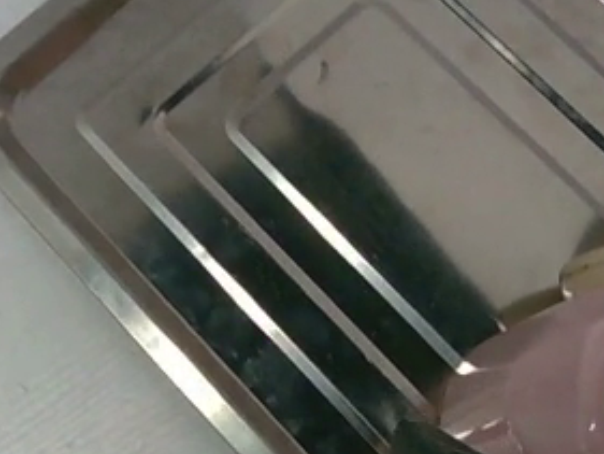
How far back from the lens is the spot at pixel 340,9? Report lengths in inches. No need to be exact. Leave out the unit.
15
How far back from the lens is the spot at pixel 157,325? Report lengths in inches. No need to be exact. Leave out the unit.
13
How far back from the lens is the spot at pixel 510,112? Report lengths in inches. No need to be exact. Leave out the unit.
14
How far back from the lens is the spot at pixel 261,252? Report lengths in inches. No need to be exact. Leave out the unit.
13
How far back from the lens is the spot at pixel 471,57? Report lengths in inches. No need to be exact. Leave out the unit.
15
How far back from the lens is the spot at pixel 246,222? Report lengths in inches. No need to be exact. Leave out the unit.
14
